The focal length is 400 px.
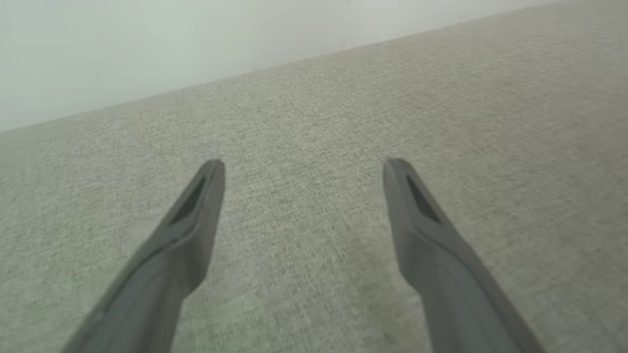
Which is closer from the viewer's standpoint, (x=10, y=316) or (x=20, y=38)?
(x=10, y=316)

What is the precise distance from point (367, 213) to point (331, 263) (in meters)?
0.027

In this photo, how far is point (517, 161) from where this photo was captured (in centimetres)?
15.8

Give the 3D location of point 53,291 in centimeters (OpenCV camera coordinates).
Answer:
(-9.1, 4.1, 13.5)

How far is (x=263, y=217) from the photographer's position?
0.510 feet

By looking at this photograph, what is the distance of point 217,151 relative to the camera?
0.195 meters

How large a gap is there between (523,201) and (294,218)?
3.24 inches

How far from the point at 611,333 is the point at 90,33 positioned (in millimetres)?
435

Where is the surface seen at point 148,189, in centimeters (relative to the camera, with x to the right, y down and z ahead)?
(-7.5, 0.6, 17.5)

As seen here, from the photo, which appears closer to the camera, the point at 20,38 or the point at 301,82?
the point at 301,82

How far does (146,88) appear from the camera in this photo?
420 mm

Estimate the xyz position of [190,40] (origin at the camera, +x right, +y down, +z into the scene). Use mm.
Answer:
(-133, -146, 413)

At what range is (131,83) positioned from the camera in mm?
410

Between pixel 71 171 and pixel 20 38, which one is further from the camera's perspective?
pixel 20 38

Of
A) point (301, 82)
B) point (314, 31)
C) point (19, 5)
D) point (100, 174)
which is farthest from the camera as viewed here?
point (314, 31)

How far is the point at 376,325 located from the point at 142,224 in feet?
0.324

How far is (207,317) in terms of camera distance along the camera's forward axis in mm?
124

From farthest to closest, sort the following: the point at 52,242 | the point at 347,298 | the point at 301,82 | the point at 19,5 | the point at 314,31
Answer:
the point at 314,31 → the point at 19,5 → the point at 301,82 → the point at 52,242 → the point at 347,298

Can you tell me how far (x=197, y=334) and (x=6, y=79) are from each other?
38.0 cm

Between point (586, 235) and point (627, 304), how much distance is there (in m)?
0.024

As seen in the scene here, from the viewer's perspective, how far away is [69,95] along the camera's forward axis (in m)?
0.390

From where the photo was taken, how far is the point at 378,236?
0.470 ft

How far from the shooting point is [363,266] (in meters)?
0.134
